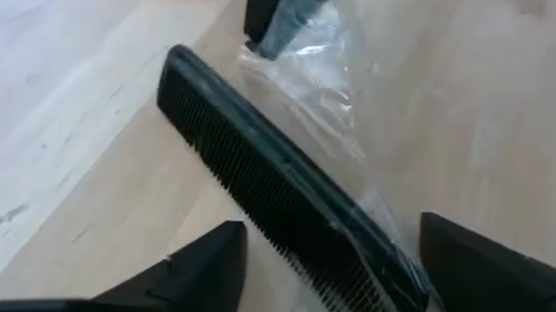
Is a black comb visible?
yes
